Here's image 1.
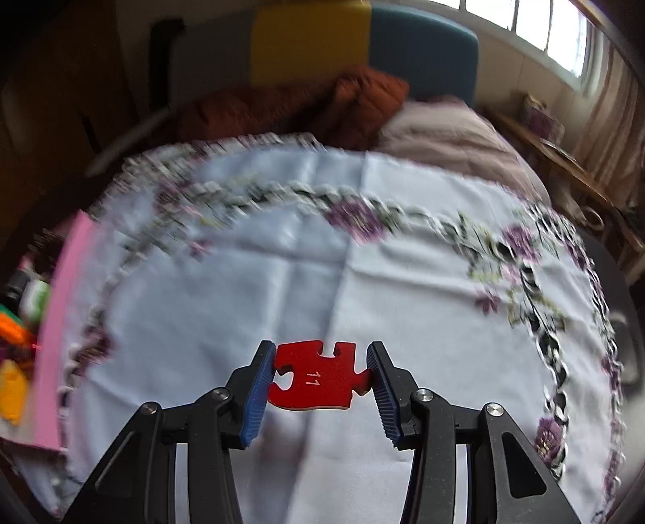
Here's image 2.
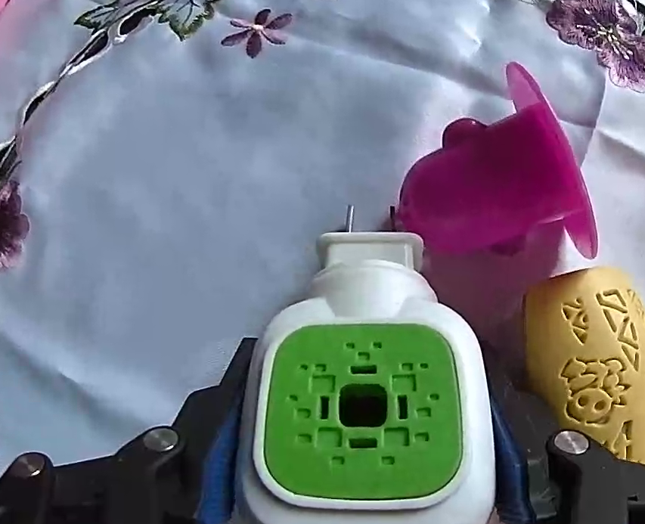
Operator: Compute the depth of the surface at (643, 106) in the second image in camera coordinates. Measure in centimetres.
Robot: 13.9 cm
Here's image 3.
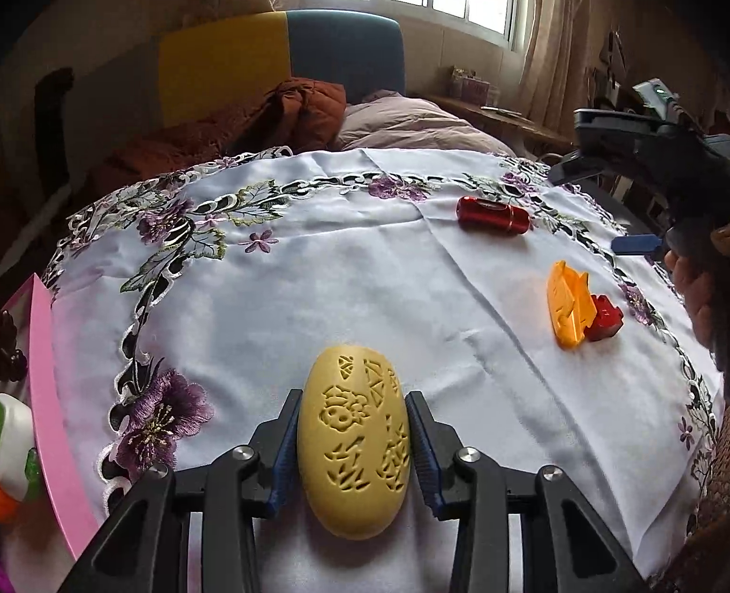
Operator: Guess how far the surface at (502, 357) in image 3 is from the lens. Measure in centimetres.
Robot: 14.3 cm
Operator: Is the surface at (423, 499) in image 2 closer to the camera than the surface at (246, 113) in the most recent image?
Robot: Yep
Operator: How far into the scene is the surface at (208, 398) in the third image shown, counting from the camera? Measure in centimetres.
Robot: 11.0 cm
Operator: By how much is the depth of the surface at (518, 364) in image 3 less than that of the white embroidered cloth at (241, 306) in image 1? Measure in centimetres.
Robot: 3.3 cm
